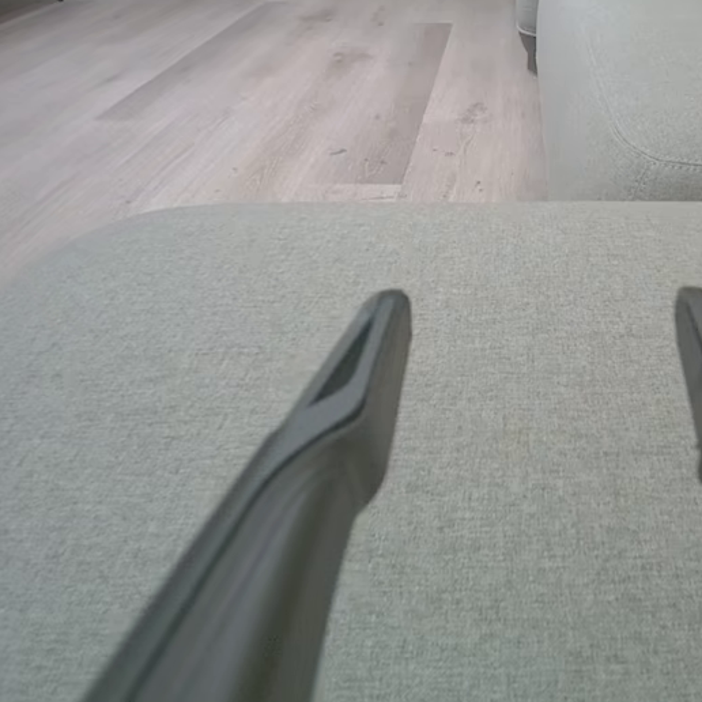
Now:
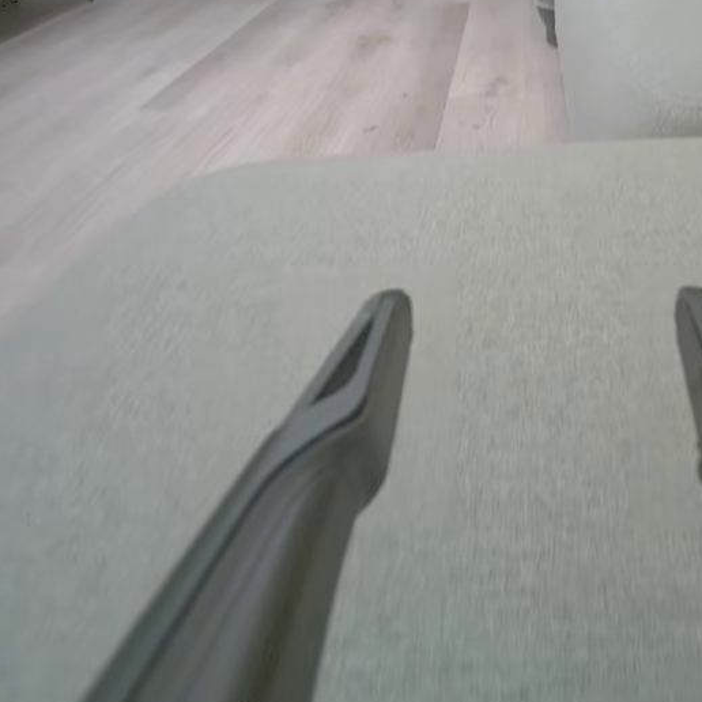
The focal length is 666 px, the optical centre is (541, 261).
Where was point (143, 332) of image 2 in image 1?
out of view
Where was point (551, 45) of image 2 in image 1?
[531, 74]
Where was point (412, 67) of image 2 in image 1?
[388, 88]
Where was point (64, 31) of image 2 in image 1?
[27, 31]
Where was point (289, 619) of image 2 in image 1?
on the gripper
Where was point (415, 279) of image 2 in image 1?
hidden
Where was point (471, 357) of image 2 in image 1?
[392, 508]
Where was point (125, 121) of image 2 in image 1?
[80, 131]
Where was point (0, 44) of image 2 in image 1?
out of view
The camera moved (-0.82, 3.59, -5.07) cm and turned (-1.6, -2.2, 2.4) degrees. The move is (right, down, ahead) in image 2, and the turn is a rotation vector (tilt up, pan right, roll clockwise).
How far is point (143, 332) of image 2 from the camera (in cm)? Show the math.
In image 1: out of view, so can't triangulate
Estimated depth ≈ 29.8 cm
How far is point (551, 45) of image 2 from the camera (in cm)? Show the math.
In image 1: (531, 74)
Lens distortion: small
With the camera's turn undone = (531, 74) rotated by (1.6, 2.2, -2.4) degrees = (548, 54)
Parallax in y = 54 - 45 = 9 px, too small to triangulate
Estimated depth ≈ 185.1 cm
